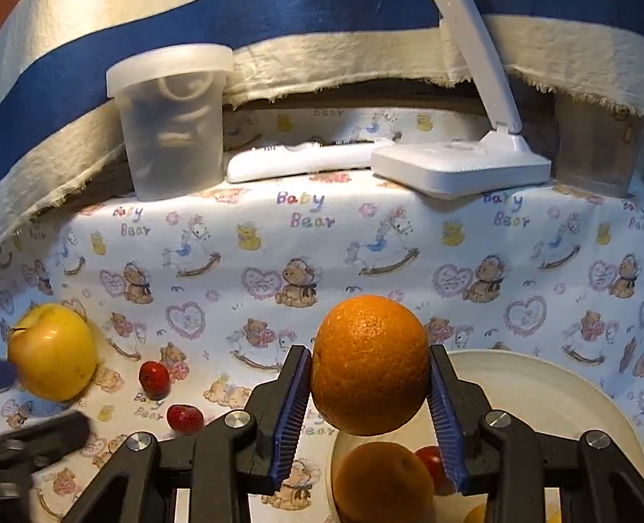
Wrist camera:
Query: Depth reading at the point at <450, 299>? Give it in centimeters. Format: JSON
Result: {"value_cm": 22.9}
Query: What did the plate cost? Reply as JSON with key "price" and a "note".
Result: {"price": null, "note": "The price can't be told from the photo."}
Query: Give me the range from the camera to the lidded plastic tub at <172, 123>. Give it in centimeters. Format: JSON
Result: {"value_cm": 21.3}
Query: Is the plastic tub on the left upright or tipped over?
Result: It is standing upright.
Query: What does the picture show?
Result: A black gripper has an orange between its fingers, with more fruit, a pale plate and plastic containers on a bear-patterned cloth.
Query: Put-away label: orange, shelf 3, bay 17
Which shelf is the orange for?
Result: Shelf 3
